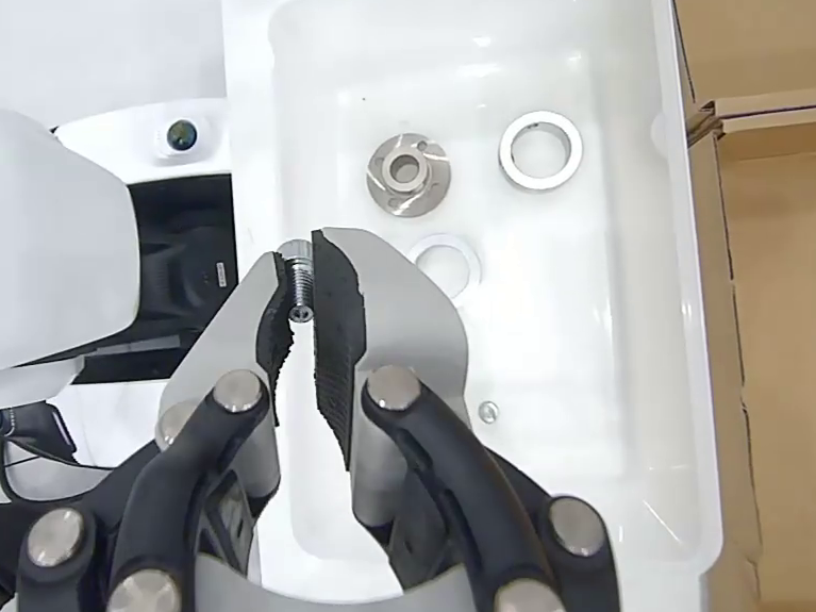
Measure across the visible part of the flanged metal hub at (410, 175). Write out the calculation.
True size ≈ 5.6 cm
Edge pixels: (367, 175), (450, 175)
Size in the image = 450 − 367 = 83 px
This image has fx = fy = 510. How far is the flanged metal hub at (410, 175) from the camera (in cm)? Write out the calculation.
Depth = focal length × true size ÷ size in the image = 510 × 5.6 ÷ 83 = 34.4 cm
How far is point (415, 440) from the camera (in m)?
0.079
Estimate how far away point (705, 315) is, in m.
0.250
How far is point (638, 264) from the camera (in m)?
0.304
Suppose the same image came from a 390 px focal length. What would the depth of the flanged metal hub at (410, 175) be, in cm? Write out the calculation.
Depth = focal length × true size ÷ size in the image = 390 × 5.6 ÷ 83 = 26.3 cm
